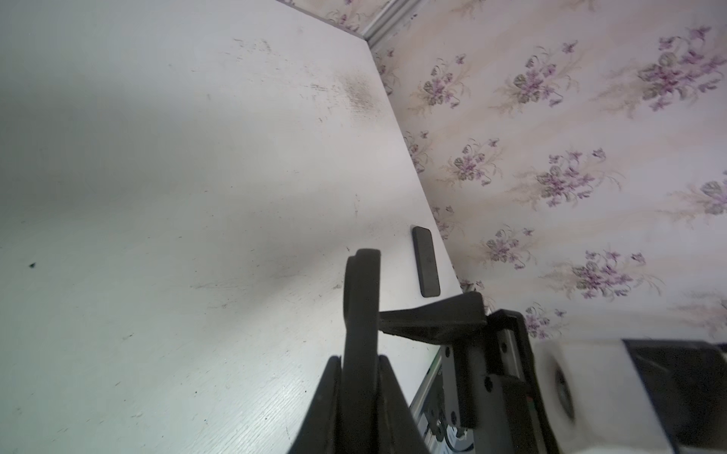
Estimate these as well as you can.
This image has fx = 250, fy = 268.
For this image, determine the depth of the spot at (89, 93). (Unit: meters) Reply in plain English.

Judging by eye, the spot at (89, 93) is 0.233 metres from the camera.

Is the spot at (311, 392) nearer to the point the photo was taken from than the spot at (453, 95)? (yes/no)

Yes

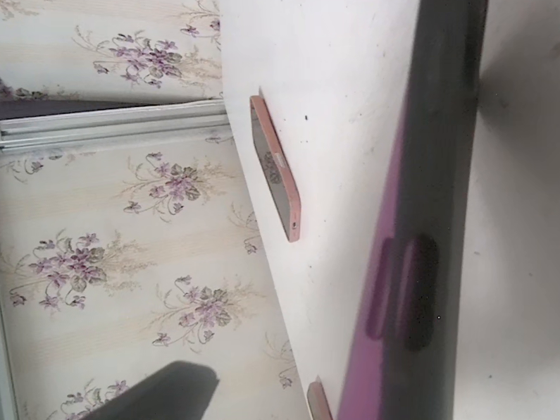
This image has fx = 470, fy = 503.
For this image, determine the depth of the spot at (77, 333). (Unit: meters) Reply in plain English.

Judging by eye, the spot at (77, 333) is 0.829 metres from the camera.

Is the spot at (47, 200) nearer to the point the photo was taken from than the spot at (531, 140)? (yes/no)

No

